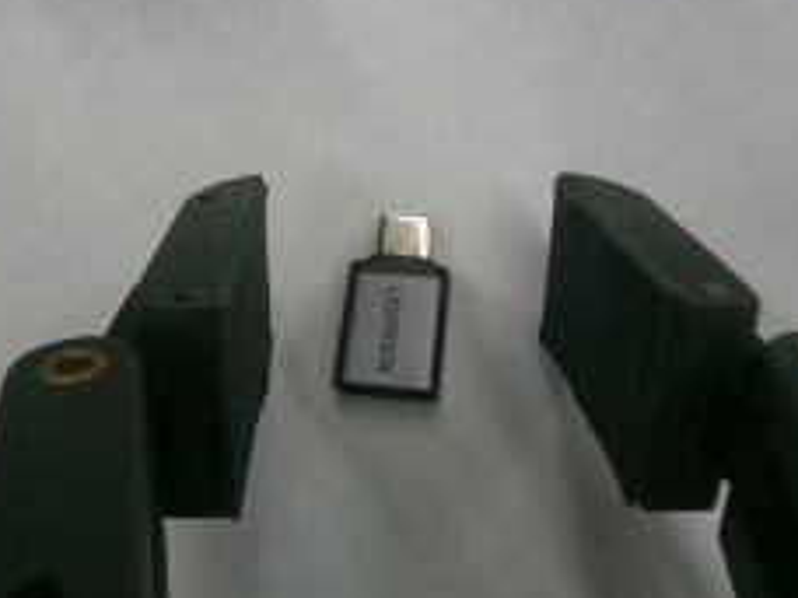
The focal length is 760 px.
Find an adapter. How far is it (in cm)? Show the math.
Position in the image: (397, 326)
Opposite edges: (349, 303), (447, 312)
Span in the image = √((447 − 349)² + (312 − 303)²) = 98 px
Real span ≈ 1.3 cm
Distance = focal length × real span ÷ span in the image = 760 × 1.3 ÷ 98 = 10.1 cm
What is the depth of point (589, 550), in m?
0.095
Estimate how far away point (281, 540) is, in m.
0.100
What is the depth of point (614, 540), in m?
0.095
